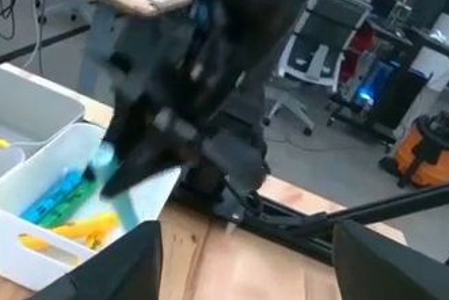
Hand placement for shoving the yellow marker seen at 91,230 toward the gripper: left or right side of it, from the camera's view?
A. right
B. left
B

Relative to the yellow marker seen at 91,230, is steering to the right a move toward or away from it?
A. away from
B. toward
A

